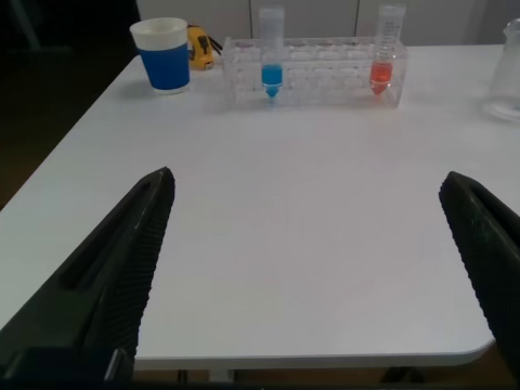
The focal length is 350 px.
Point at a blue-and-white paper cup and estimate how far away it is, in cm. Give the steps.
Location: (158, 34)
Edge pixels: (141, 57), (188, 54)
Apparent size = sqrt((188 - 141)**2 + (57 - 54)**2) = 47 px
Real size ~ 6.4 cm
Depth = focal length * real size / apparent size = 350 * 6.4 / 47 = 47.7 cm
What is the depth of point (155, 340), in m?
0.234
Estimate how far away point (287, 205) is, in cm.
33.4
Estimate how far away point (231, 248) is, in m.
0.294
